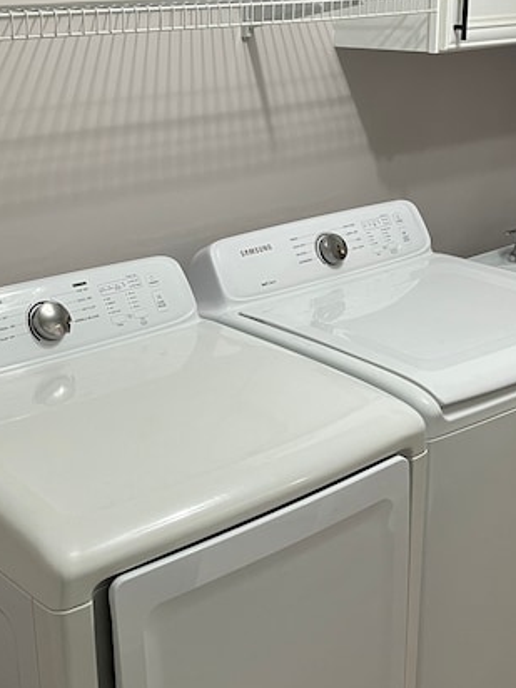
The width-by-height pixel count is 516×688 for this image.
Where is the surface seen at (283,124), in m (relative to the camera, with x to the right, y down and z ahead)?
(0.05, -0.47, 2.36)

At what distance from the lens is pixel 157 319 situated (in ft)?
6.26

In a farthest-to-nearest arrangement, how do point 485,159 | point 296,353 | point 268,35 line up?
point 485,159 → point 268,35 → point 296,353

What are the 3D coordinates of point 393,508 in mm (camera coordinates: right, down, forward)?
(197, 239, 1580)

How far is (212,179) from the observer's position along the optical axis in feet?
7.42

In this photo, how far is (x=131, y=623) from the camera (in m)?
1.26

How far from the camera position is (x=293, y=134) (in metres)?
2.39

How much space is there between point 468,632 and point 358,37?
128cm

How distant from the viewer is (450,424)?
165 cm

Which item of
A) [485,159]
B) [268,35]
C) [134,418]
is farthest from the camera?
[485,159]

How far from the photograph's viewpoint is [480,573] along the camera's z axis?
1802 millimetres

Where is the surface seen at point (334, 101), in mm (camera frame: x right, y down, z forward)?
(172, -545, 2459)

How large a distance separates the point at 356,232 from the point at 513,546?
748 millimetres

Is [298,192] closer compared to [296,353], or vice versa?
[296,353]

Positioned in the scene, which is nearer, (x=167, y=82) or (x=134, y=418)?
(x=134, y=418)

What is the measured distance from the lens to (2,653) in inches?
52.8

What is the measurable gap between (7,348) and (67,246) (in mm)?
384

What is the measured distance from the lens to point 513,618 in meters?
1.91

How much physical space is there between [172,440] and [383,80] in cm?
138

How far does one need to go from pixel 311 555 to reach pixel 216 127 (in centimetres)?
107

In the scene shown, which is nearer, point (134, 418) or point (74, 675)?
point (74, 675)

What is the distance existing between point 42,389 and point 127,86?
70 centimetres

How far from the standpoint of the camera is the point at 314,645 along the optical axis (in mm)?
1517
